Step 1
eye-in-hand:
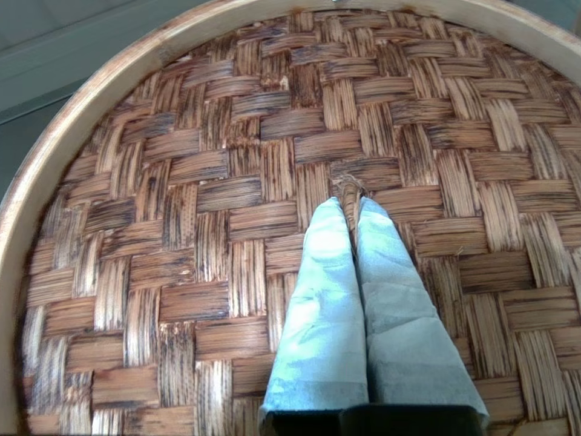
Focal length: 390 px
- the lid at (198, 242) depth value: 16cm.
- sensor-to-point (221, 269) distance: 15cm.
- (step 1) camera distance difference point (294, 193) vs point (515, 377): 4cm.
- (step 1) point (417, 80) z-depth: 19cm.
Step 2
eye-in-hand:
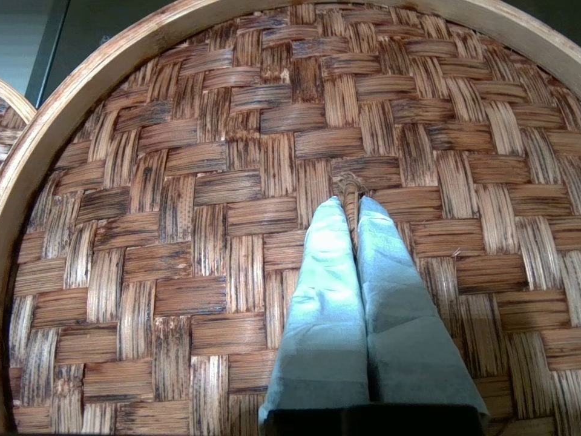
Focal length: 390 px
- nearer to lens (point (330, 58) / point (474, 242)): Point (474, 242).
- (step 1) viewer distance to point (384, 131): 17cm.
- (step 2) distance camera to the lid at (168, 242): 17cm.
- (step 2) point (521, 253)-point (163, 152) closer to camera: Point (521, 253).
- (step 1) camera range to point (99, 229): 17cm.
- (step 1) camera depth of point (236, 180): 17cm.
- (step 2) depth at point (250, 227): 17cm.
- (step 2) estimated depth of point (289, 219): 17cm.
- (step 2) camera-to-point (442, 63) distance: 19cm.
